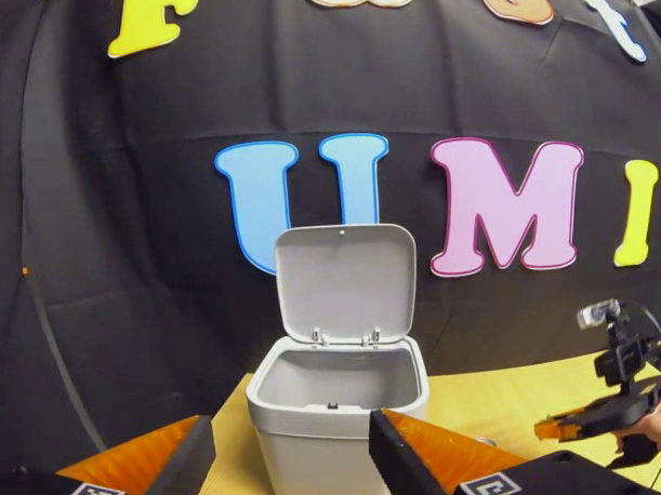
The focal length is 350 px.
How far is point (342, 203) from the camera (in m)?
0.647
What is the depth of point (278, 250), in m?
0.473
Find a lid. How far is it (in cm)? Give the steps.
Pixel: (345, 263)
Edge pixels: (277, 286), (414, 282)
Apparent span = √((414 - 277)² + (286 - 282)²) = 137 px
Actual span ≈ 19.5 cm
Distance from the camera = focal length × actual span / apparent span = 350 × 19.5 / 137 = 49.8 cm
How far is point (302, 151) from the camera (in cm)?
63.1
